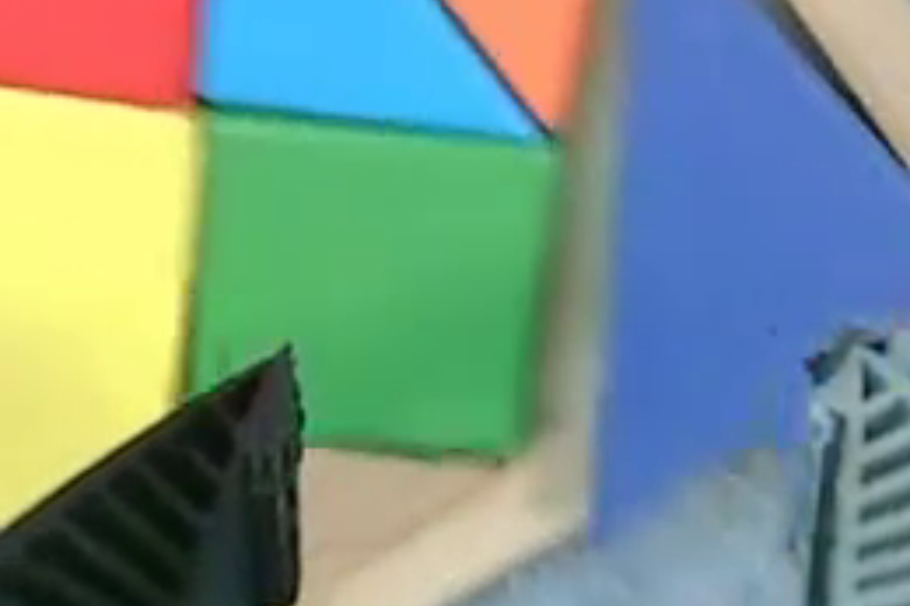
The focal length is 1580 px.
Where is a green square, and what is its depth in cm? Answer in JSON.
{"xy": [379, 253], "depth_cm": 15.6}
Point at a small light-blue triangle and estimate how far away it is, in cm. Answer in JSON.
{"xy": [327, 26], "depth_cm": 14.9}
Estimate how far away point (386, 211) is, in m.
0.154
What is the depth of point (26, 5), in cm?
15.2
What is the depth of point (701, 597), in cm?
17.7
